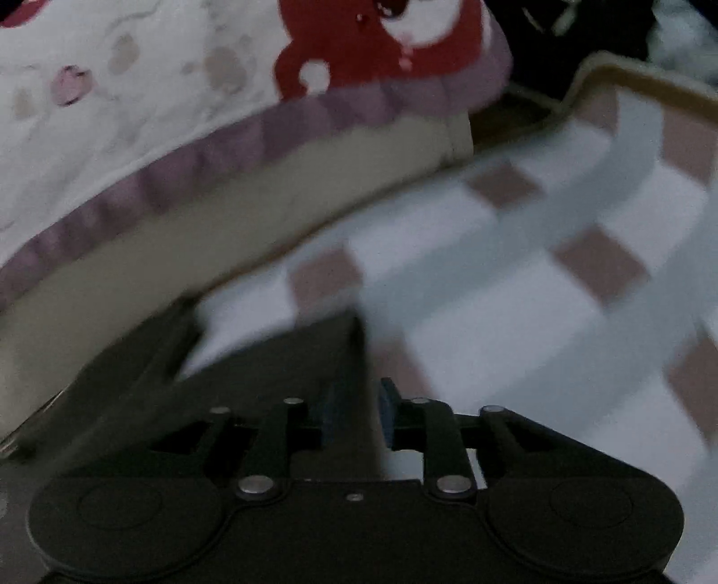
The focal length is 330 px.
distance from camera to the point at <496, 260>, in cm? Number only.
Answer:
23.4
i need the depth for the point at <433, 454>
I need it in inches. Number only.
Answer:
2.6
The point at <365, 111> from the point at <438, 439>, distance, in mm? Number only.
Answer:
306
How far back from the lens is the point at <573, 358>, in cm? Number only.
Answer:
16.8
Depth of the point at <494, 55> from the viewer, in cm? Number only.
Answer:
24.1
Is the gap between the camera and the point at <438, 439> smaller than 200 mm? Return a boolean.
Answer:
True
